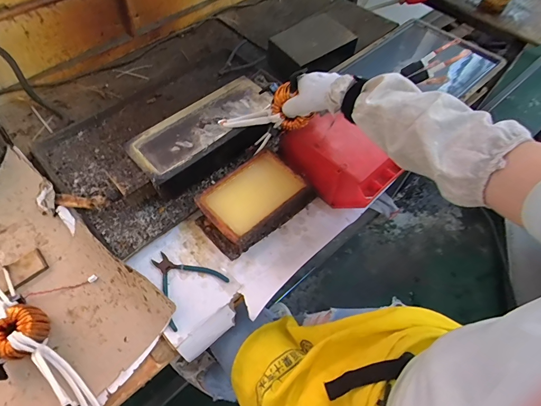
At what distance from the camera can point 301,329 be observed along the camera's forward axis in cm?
61.3

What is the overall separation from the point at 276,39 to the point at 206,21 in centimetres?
34.9

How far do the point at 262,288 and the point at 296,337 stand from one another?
11.4 cm

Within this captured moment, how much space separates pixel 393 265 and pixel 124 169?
1372mm

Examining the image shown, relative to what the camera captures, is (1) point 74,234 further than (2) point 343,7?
No

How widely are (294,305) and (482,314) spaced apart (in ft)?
2.818

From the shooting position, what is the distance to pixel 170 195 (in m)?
0.692

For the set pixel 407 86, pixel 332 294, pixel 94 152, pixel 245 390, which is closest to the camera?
pixel 407 86

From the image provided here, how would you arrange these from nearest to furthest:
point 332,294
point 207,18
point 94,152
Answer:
point 94,152, point 207,18, point 332,294

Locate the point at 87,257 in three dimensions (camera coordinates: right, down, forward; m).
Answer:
(-0.362, 0.108, 0.624)

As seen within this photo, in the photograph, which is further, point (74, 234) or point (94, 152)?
point (94, 152)

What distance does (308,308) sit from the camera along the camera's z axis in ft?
4.684

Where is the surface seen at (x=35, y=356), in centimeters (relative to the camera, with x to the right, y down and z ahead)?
(-38.6, 25.1, 51.3)

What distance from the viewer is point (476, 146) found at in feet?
1.097

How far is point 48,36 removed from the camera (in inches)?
33.34

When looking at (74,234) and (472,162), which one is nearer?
(472,162)

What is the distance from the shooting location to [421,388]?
28.0 cm

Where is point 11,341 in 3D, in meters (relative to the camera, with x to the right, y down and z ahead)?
(-0.420, 0.225, 0.505)

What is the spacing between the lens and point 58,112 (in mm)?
841

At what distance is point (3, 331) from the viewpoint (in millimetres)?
518

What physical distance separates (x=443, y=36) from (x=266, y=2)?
2.019 ft

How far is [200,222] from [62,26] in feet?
2.284

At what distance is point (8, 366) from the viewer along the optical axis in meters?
0.539
